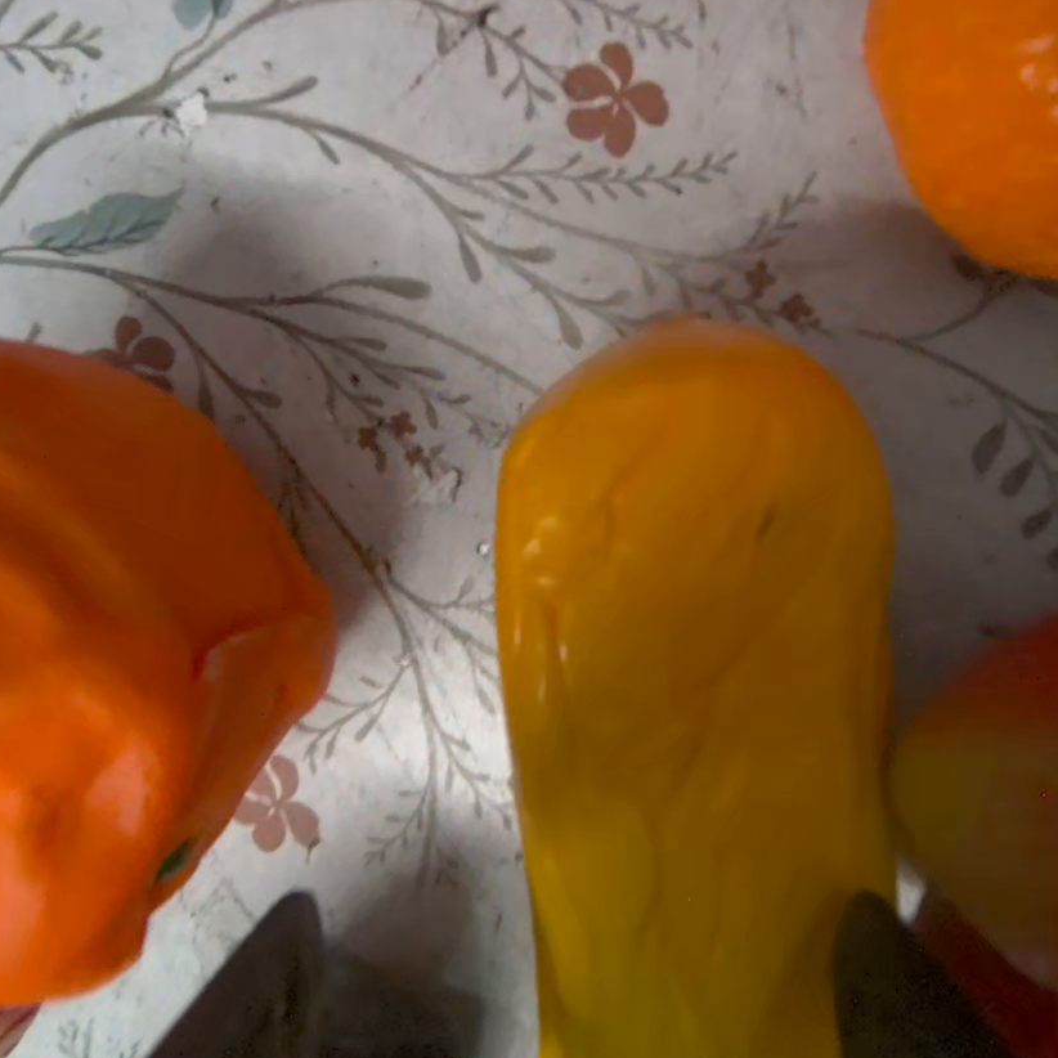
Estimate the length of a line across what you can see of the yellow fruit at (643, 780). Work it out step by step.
Real size: about 3.9 cm
Edges: (515, 781), (881, 780)
Apparent size = sqrt((881 - 515)^2 + (781 - 780)^2) = 366 px
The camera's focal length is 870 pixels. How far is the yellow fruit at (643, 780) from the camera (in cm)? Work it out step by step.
Distance = focal length * real size / apparent size = 870 * 3.9 / 366 = 9.3 cm
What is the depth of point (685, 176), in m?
0.122
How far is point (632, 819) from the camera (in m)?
0.091
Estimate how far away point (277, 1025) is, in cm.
7.3
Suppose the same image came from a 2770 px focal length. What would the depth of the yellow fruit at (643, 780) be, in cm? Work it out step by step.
Distance = focal length * real size / apparent size = 2770 * 3.9 / 366 = 29.5 cm
